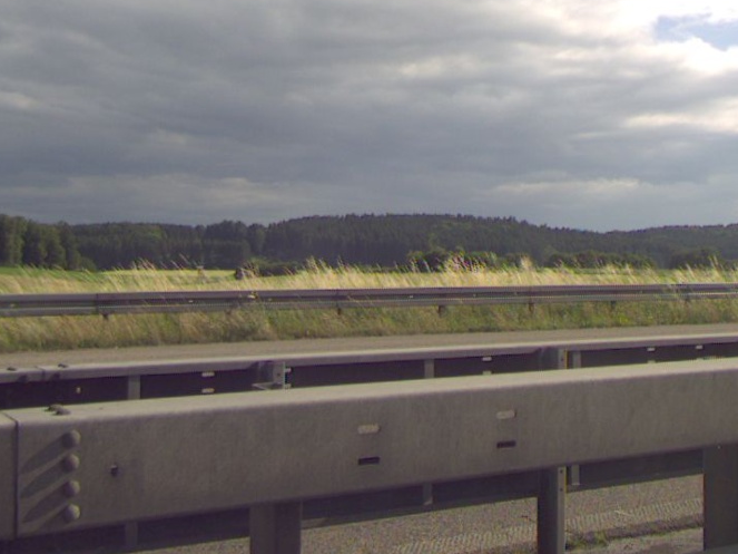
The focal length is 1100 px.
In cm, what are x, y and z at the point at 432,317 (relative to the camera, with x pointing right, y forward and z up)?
(107, 1861, -64)

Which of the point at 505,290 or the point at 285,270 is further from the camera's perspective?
the point at 505,290

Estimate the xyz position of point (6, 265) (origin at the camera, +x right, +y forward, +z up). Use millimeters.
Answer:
(-5396, 16231, 165)

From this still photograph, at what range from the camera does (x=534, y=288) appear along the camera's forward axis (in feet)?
66.2

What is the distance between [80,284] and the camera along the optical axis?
15.8 m

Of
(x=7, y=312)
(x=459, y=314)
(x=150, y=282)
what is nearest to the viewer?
(x=7, y=312)

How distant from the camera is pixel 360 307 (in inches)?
720

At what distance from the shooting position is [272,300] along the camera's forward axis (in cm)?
1784

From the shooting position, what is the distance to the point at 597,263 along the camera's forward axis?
21.1 meters

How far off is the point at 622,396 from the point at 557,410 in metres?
1.12

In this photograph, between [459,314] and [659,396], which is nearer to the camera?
[659,396]

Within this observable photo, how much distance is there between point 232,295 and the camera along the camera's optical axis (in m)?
17.1

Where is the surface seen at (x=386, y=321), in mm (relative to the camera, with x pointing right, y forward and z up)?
(285, 18030, -694)

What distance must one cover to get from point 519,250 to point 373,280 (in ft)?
15.1

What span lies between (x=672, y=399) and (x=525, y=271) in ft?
38.3

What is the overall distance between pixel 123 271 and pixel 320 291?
10.8 feet

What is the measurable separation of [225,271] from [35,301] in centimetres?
326

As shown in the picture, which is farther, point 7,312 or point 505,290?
point 505,290

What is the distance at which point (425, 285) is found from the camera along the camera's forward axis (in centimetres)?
1894

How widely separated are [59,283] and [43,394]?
5.55 meters

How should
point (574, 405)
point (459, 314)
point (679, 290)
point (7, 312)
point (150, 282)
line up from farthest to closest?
1. point (679, 290)
2. point (459, 314)
3. point (150, 282)
4. point (7, 312)
5. point (574, 405)

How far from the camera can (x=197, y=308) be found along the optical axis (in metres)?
16.9

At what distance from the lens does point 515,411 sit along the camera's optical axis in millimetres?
9879
